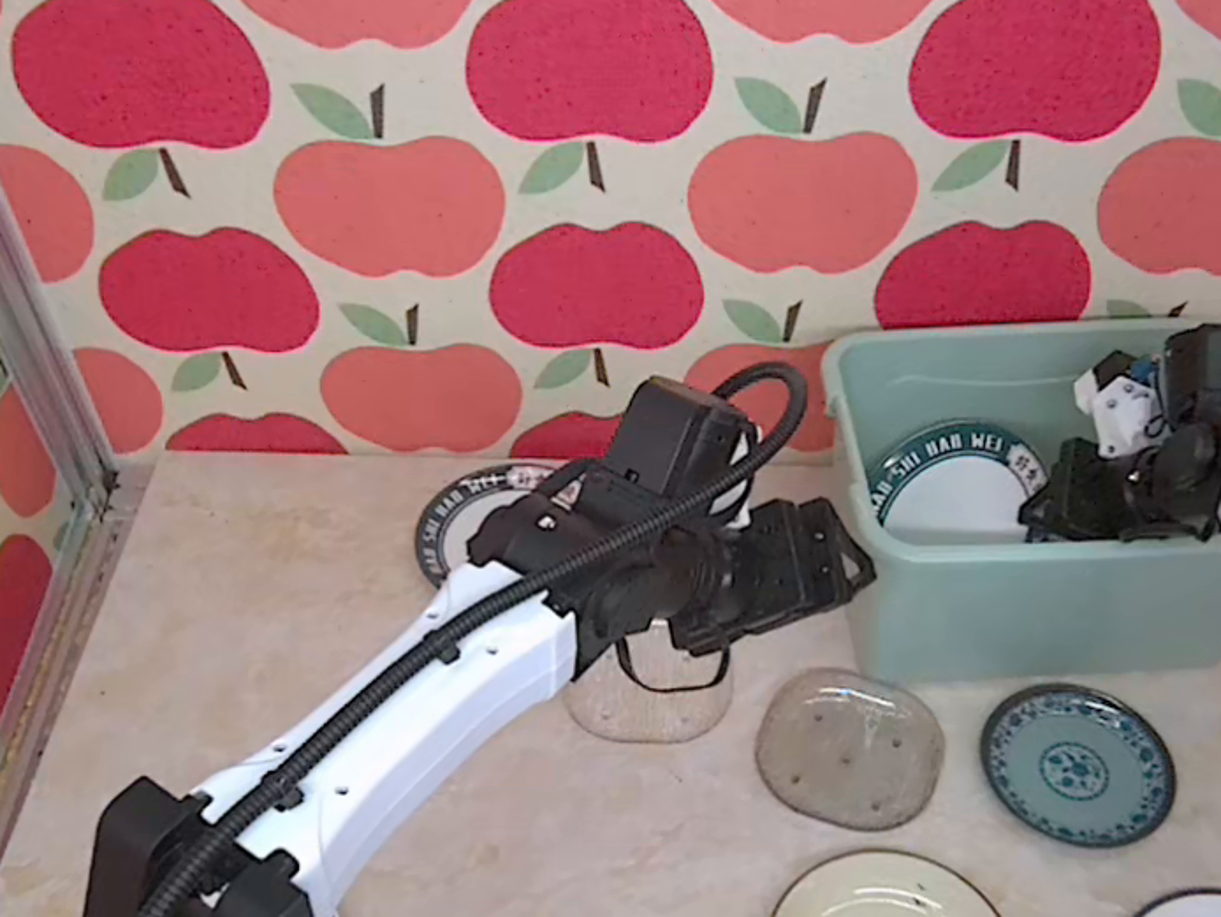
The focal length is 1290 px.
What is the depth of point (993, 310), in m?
1.144
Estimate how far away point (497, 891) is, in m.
0.964
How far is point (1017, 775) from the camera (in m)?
1.017
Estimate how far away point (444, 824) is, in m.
1.005
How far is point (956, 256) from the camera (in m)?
1.100
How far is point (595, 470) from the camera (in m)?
0.660
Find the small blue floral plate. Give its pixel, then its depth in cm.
(1086, 770), 102.3 cm
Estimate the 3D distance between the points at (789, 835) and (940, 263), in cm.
50.5
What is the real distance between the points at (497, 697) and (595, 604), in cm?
6.5
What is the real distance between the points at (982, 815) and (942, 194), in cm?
50.6
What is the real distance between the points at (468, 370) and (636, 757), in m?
0.397
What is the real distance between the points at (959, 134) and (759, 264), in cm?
19.6
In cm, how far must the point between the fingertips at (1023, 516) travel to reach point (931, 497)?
8.8
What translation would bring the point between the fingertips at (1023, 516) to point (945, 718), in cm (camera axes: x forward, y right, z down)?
1.2, -6.0, 16.5
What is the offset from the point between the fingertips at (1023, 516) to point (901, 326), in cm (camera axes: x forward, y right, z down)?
8.8, -8.1, -17.3
